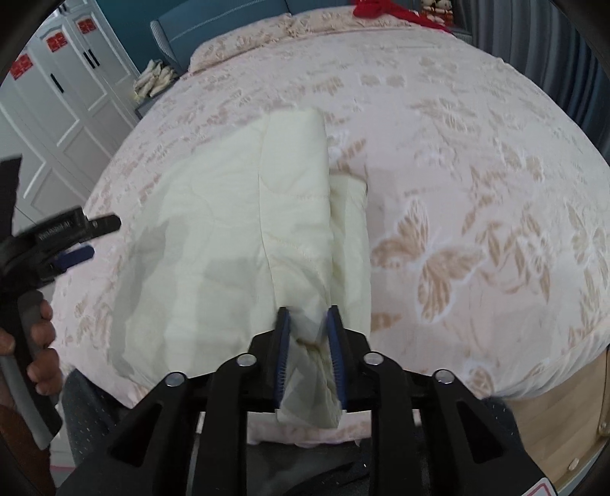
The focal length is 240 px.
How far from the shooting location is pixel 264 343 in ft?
0.292

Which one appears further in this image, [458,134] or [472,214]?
[458,134]

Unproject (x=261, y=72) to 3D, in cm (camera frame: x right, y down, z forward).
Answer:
(-15.0, -62.5, 61.2)

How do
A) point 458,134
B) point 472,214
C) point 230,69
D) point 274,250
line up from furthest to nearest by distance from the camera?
point 230,69 → point 458,134 → point 472,214 → point 274,250

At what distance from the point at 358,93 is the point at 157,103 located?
3.849 feet

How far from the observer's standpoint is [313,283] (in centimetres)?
13.4

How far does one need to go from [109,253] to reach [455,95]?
2.612 ft

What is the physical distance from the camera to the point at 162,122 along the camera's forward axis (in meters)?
0.640

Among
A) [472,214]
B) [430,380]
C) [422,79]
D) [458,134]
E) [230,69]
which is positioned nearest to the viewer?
[430,380]

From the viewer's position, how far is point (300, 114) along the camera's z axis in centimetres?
18.5

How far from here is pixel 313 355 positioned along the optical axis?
0.412 ft

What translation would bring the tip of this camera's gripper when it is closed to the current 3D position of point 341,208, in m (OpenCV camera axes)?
(0.027, -0.075, 0.055)

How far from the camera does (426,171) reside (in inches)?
10.42

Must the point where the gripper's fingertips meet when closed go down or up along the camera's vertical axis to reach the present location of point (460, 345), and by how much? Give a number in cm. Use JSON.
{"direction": "down", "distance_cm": 4.3}

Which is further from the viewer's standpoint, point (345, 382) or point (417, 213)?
point (417, 213)

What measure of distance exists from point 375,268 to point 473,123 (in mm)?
346

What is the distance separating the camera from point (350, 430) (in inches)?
6.71

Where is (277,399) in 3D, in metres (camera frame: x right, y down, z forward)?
(-0.009, 0.044, 0.064)

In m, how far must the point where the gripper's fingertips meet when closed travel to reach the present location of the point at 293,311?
0.010

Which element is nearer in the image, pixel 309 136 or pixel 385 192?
pixel 309 136

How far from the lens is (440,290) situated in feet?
0.646

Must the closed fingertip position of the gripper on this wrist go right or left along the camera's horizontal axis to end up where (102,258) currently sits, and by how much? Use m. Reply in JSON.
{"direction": "left", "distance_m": 0.426}

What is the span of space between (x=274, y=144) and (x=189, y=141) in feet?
1.389

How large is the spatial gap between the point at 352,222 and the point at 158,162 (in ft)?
1.744

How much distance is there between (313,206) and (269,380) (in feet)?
0.372

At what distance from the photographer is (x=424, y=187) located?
253mm

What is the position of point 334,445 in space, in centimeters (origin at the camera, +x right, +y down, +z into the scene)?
(2.7, 18.0, 17.4)
